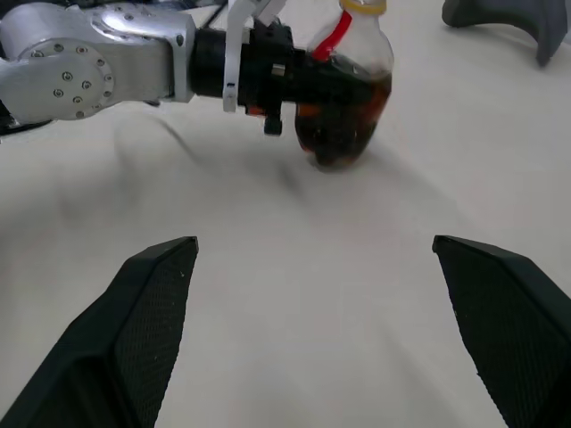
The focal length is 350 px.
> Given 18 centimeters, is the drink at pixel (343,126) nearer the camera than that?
no
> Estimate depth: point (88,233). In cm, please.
It's about 27.4 centimeters away.
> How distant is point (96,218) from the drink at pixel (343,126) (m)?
Straight line: 0.213 meters.
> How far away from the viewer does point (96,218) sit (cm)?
I'd estimate 28.3 centimeters.
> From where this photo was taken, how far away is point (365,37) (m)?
Point (365,37) sits about 0.247 meters away.
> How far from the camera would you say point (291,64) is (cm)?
Depth: 24.8 centimeters.
